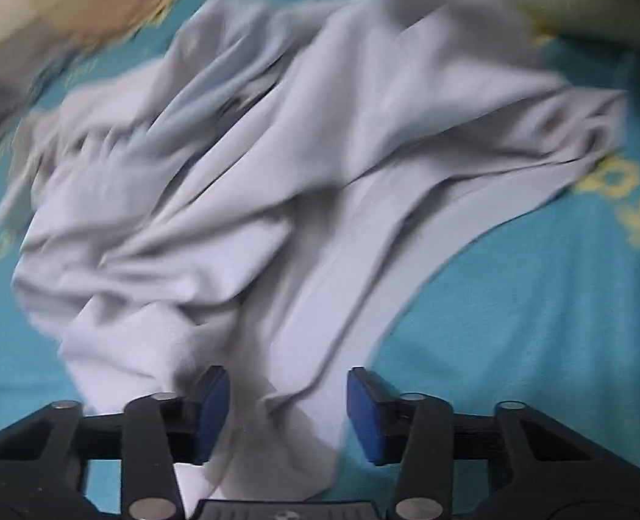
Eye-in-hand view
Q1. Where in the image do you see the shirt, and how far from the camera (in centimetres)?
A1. (312, 161), 18.3 cm

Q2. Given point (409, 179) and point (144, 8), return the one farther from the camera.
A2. Farther: point (144, 8)

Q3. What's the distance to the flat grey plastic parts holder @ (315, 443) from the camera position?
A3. No flat grey plastic parts holder in view, so I can't say.

